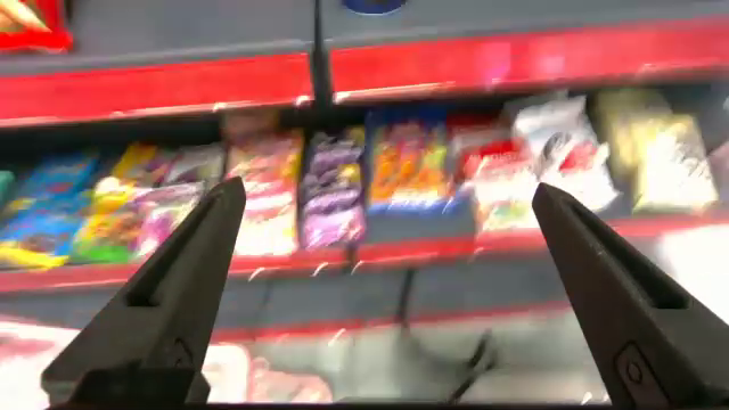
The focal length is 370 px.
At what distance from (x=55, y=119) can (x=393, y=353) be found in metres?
0.95

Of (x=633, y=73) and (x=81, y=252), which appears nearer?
(x=633, y=73)

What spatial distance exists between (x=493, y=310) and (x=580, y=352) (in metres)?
0.29

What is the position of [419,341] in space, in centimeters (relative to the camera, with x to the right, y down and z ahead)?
(15.1, 37.5, 108.6)

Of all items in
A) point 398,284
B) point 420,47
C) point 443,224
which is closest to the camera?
point 420,47

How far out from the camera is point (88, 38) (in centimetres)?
33.8

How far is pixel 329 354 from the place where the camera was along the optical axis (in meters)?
1.08

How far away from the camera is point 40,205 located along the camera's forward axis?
31.12 inches

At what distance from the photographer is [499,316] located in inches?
40.58

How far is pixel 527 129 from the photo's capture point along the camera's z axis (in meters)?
0.71

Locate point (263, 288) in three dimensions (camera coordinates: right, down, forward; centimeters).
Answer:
(-29.3, 21.7, 105.4)

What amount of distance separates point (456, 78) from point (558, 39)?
88 mm

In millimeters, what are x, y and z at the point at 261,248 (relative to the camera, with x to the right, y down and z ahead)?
(-190, 67, 671)

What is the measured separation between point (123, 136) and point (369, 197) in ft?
1.92

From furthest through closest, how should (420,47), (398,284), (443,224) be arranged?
1. (398,284)
2. (443,224)
3. (420,47)

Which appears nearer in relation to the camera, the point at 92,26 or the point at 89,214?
the point at 92,26

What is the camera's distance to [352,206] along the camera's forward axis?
2.261 ft

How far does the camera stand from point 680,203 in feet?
2.27

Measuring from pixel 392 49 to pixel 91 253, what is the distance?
723 mm

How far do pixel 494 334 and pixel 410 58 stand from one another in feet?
3.21

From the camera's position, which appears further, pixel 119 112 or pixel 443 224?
pixel 443 224

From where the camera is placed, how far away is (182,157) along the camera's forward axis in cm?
79.9

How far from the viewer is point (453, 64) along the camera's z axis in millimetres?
320
